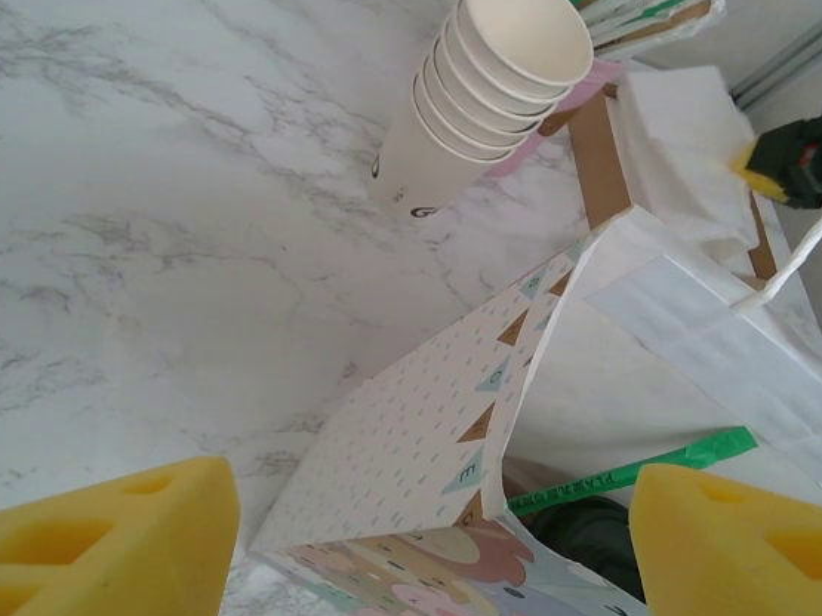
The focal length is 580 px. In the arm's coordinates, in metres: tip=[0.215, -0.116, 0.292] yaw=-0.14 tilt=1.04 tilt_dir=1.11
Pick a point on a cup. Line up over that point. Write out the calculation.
Cup: pixel (523, 31)
Going straight down, the gripper lands at: (196, 557)
Offset right in the picture ≈ 0.111 m
Offset up in the picture ≈ 0.294 m
Picture right, in the arm's axes = (cos(yaw), sin(yaw)) = (cos(-0.14), sin(-0.14)) = (0.990, -0.140)
Picture up, in the arm's axes = (-sin(yaw), cos(yaw)) = (0.140, 0.990)
Move = offset right · picture right + offset up · picture up = 0.111 · (0.990, -0.140) + 0.294 · (0.140, 0.990) = (0.151, 0.276) m
New position = tip + move = (0.215, -0.116) + (0.151, 0.276) = (0.366, 0.160) m
Length of the move = √(0.151² + 0.276²) = 0.315 m
Lined up before moving (within 0.02 m)? 0.315 ≥ 0.02, so no
